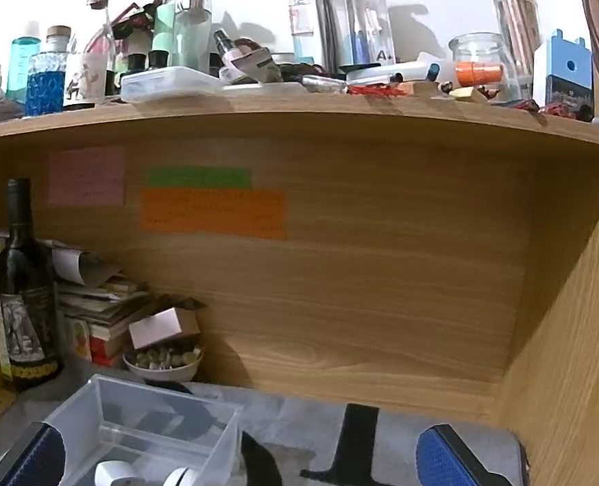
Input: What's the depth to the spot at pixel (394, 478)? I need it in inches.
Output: 15.0 inches
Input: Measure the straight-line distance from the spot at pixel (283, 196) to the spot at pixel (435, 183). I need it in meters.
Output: 0.193 meters
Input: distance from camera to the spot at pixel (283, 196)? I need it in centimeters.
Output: 54.4 centimeters
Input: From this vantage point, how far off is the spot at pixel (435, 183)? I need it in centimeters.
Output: 50.7 centimeters
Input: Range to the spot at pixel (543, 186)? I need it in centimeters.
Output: 45.1 centimeters
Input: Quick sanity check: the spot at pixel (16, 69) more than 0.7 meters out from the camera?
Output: Nope
